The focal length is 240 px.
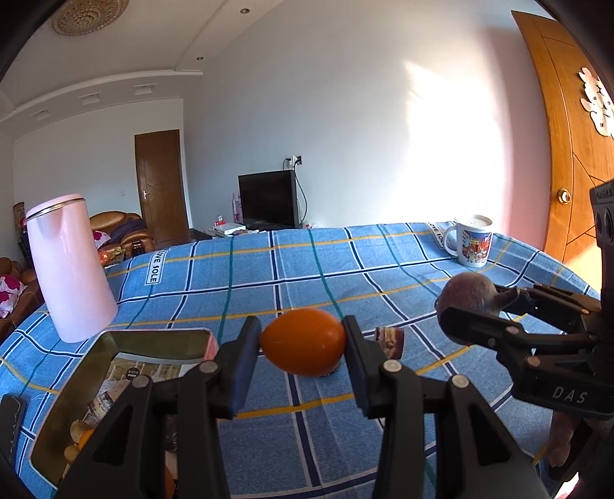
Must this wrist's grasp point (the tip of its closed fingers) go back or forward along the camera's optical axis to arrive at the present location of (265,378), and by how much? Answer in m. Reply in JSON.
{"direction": "forward", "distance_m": 0.074}

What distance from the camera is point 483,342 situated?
93 millimetres

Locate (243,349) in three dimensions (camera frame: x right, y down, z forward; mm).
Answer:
(-23, 35, 88)

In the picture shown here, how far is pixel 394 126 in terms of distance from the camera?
42.35 inches

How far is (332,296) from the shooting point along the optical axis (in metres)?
0.347

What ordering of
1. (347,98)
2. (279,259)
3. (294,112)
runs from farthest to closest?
(294,112) → (347,98) → (279,259)

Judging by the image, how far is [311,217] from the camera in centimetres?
178.7

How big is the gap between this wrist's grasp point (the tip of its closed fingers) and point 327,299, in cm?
21.4

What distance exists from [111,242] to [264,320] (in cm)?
333.8

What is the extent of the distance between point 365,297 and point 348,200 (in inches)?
49.60

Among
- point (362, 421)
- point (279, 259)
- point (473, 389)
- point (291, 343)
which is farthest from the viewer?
point (279, 259)

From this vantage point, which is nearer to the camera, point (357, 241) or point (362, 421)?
point (362, 421)

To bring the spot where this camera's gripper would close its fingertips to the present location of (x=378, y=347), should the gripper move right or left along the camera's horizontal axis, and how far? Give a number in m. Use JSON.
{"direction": "right", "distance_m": 0.032}

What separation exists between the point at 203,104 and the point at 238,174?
154.0 centimetres

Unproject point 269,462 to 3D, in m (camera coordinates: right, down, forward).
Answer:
(-0.022, 0.143, 0.122)

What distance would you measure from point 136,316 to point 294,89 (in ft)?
6.152

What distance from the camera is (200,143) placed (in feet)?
9.984

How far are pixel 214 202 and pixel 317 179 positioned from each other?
202.7cm

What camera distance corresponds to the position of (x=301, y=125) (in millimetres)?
1568

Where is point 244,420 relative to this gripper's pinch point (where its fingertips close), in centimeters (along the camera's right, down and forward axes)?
(-4.6, 9.6, 2.8)

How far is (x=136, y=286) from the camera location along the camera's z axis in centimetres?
36.6

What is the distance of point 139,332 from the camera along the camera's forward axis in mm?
200

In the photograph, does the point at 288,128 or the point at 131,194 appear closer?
the point at 288,128

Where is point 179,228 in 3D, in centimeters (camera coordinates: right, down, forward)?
(-229.7, -65.0, 402.6)

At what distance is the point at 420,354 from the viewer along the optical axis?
214 mm

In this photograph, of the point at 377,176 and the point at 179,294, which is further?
the point at 377,176

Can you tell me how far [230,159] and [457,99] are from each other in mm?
2372
